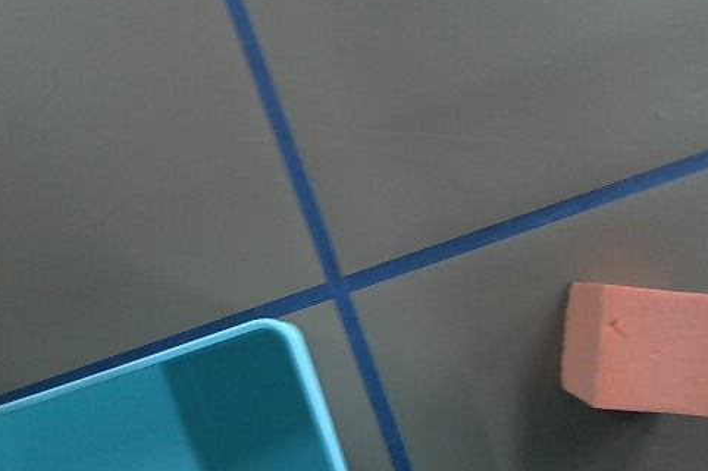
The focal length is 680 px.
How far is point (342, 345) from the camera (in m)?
0.389
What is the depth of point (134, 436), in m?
0.386
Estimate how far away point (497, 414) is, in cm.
39.1
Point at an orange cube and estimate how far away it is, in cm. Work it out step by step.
Location: (642, 348)
Endpoints: (641, 410), (649, 290)
Size in pixels = sqrt((649 - 641)**2 + (410 - 290)**2) = 120 px
True size ~ 5.9 cm
Depth = focal length * true size / size in pixels = 680 * 5.9 / 120 = 33.4 cm
